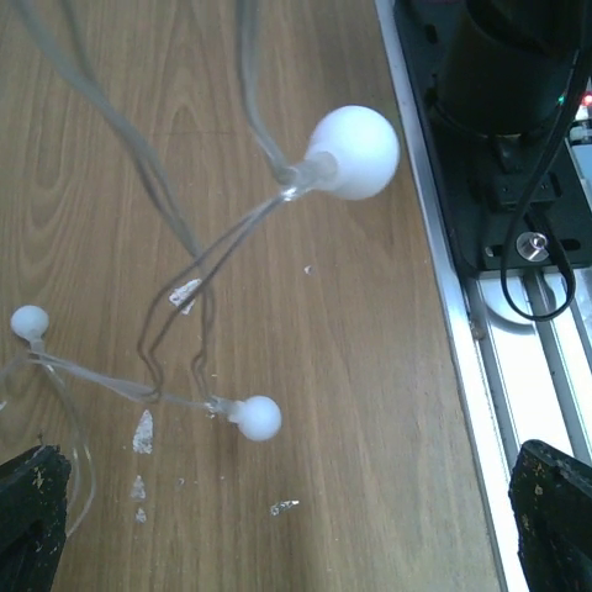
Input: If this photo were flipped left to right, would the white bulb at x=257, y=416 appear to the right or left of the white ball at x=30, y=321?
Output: left
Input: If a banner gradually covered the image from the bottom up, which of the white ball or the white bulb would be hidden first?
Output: the white bulb
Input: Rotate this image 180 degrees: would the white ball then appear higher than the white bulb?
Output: no
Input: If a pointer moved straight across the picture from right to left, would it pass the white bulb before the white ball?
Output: yes
